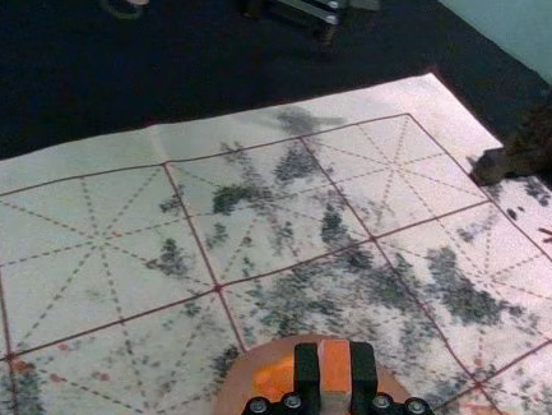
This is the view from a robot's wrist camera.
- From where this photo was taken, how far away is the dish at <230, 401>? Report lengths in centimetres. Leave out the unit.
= 21.5
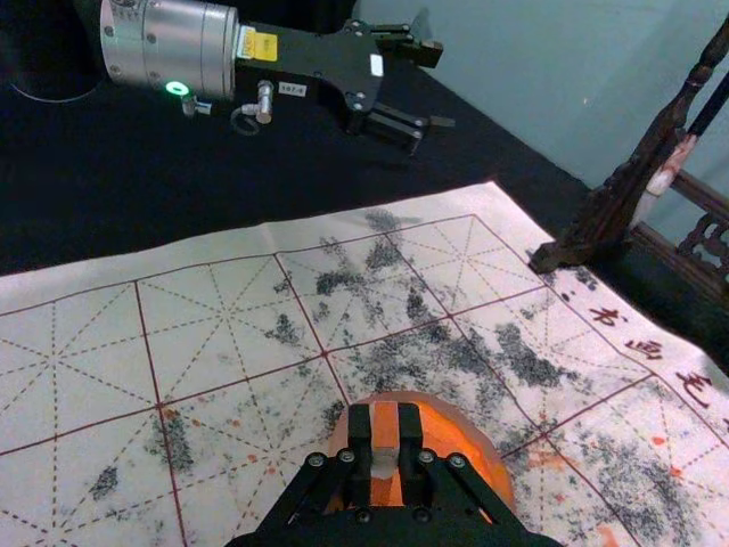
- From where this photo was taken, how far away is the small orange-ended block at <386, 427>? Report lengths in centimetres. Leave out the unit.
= 14.6
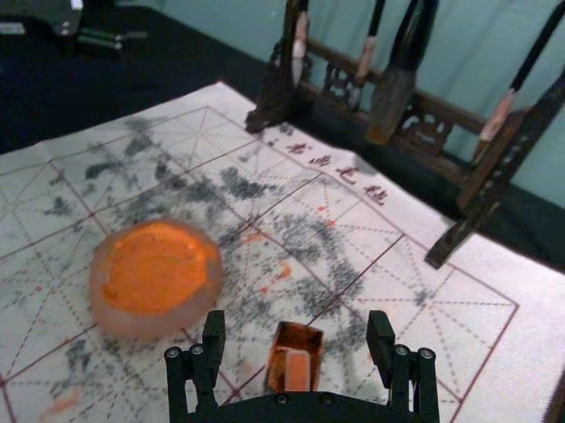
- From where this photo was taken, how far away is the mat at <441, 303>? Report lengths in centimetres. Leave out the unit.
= 26.2
